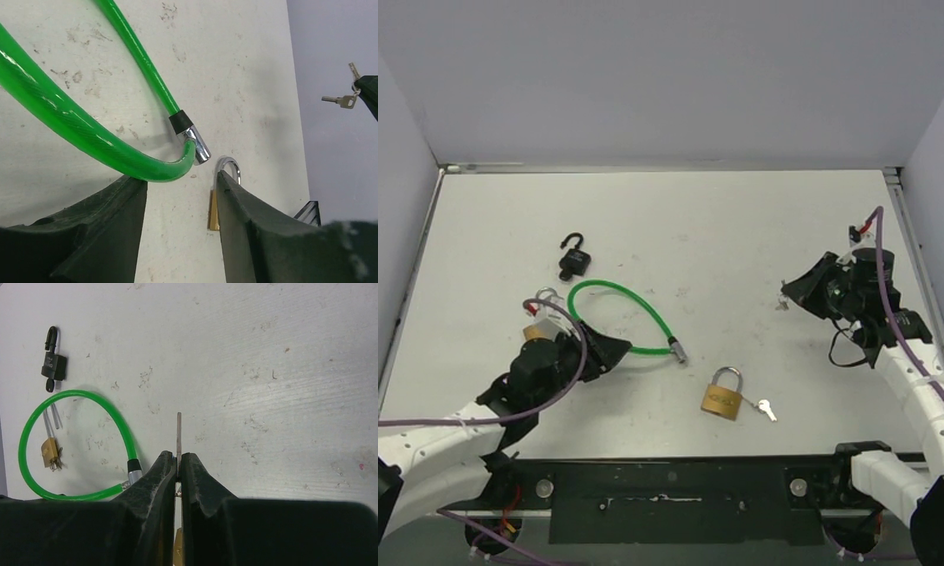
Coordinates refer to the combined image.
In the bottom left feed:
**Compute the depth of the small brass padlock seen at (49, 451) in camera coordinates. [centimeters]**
around 53.2 cm

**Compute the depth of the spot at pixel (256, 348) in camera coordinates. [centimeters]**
around 28.2 cm

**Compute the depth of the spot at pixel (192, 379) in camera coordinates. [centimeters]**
around 33.3 cm

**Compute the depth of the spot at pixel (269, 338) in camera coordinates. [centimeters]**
around 27.4 cm

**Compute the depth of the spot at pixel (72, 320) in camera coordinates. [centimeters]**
around 48.3 cm

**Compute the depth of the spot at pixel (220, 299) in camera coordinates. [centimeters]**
around 30.4 cm

